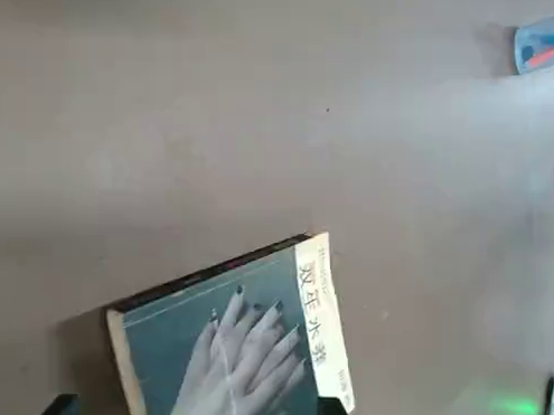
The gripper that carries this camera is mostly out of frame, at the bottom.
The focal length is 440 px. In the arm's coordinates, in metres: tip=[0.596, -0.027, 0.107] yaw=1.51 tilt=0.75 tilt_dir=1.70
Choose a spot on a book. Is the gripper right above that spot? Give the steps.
Book: pixel (229, 370)
Spot straight below the gripper: (78, 357)
Offset right in the image: about 0.091 m
Offset up in the image: about -0.017 m
Image right, in the arm's axes = (cos(yaw), sin(yaw)) = (cos(1.51), sin(1.51)) = (0.061, 0.998)
Image up, in the arm's axes = (-sin(yaw), cos(yaw)) = (-0.998, 0.061)
Move = offset right * image right + offset up * image up = 0.091 * (0.061, 0.998) + (-0.017) * (-0.998, 0.061) = (0.023, 0.090) m
Target = tip + move = (0.596, -0.027) + (0.023, 0.090) = (0.619, 0.063) m
Distance to move = sqrt(0.023^2 + 0.090^2) = 0.093 m
Lined up (within 0.02 m)? 0.093 >= 0.02, so no
